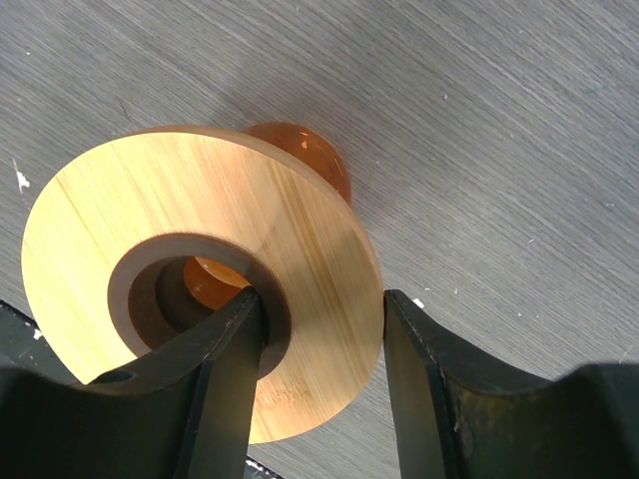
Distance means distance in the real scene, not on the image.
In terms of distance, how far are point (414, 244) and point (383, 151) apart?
0.205ft

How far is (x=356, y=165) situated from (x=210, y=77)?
0.333ft

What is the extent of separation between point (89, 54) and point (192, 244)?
0.20 metres

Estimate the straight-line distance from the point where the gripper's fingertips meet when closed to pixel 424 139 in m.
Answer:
0.14

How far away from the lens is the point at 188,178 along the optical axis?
0.12 meters

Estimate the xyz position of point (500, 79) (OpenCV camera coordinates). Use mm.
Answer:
(101, -89, 237)

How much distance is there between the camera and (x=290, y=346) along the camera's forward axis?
14.1 cm

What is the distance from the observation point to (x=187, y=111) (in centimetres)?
26.7

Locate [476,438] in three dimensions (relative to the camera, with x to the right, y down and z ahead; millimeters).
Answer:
(22, 27, 58)

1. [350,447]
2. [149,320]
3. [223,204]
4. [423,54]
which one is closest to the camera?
[223,204]

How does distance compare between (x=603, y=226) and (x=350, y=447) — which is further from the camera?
(x=350, y=447)

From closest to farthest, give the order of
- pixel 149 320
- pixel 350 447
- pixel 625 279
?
pixel 149 320 → pixel 625 279 → pixel 350 447

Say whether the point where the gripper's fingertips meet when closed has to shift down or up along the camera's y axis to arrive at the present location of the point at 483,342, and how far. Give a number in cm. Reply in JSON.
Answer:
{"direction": "down", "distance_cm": 5.0}

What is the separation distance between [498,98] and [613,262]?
0.412ft

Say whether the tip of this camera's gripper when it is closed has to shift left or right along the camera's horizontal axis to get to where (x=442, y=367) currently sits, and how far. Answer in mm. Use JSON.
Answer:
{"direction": "right", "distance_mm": 22}

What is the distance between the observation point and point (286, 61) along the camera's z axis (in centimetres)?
25.0

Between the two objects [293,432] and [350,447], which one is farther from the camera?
[350,447]

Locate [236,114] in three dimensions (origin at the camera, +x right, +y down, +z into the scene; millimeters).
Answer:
(-50, -76, 264)

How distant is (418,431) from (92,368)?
120 mm

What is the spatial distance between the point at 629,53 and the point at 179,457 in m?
0.28

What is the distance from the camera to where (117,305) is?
0.14 metres

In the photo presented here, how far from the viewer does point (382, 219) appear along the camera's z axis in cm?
27.2

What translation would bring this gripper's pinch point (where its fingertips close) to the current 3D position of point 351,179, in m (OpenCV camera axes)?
(0.019, -0.057, 0.117)

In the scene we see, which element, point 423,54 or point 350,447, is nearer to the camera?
point 423,54

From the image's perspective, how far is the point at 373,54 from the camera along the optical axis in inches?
9.55

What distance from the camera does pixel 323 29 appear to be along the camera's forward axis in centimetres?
24.2

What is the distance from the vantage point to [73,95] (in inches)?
10.77
